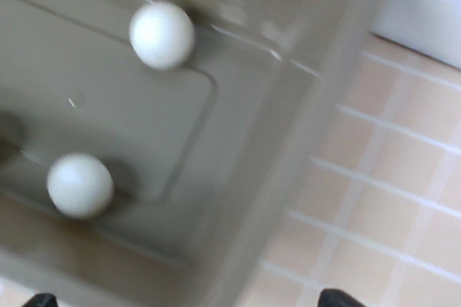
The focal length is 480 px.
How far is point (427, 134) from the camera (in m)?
0.315
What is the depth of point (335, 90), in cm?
23.1
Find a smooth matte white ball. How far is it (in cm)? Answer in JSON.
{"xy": [79, 178], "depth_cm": 29.1}
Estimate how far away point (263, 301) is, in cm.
31.7
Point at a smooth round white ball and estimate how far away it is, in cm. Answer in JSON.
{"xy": [162, 27], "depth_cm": 29.5}
